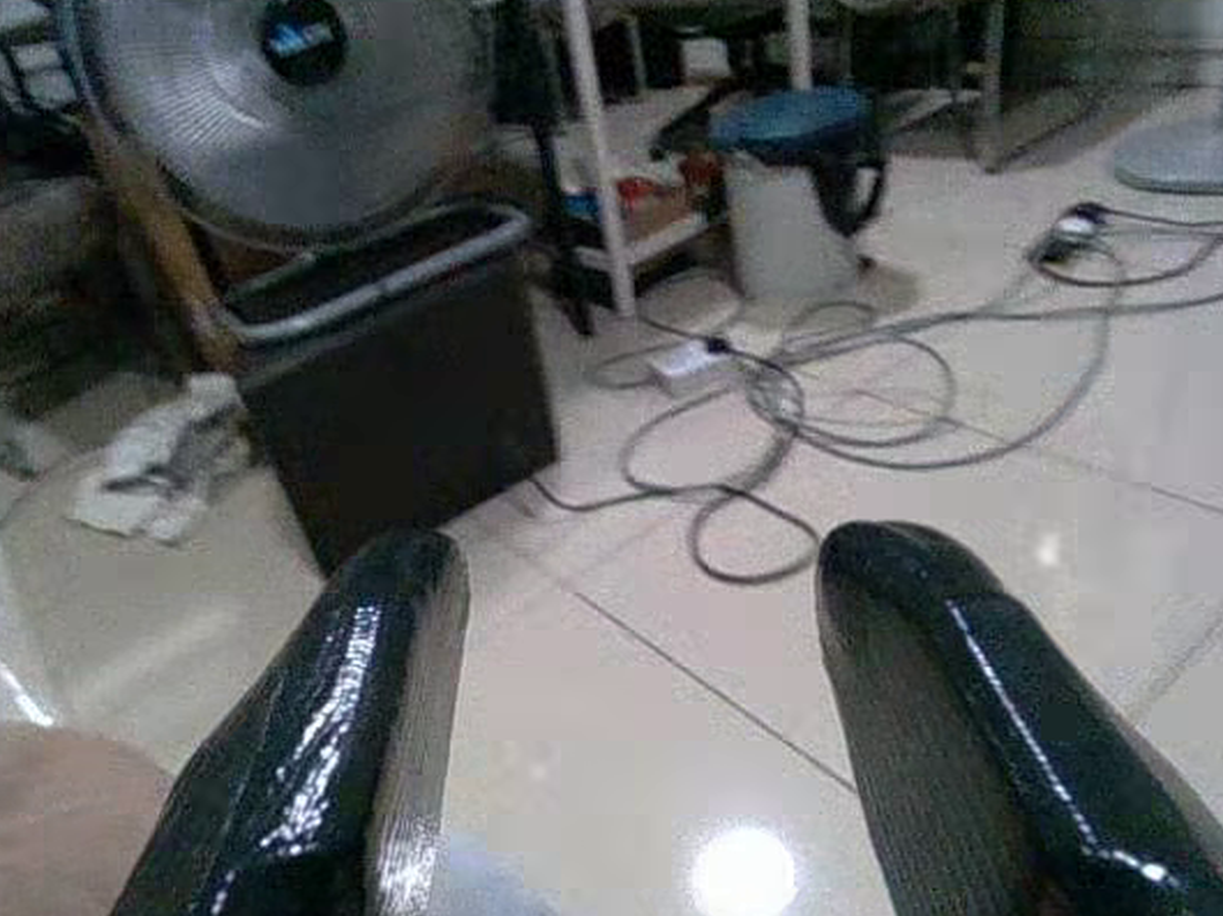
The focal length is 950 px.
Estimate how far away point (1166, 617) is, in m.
0.899
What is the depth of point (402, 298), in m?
1.083
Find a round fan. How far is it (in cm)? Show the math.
Location: (301, 72)
Endpoints: (84, 87), (490, 87)
Size in pixels = 490 - 84 = 406 px
Actual size ≈ 43.3 cm
Distance from the camera = focal length × actual size / size in pixels = 950 × 43.3 / 406 = 101.3 cm
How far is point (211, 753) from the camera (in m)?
0.066
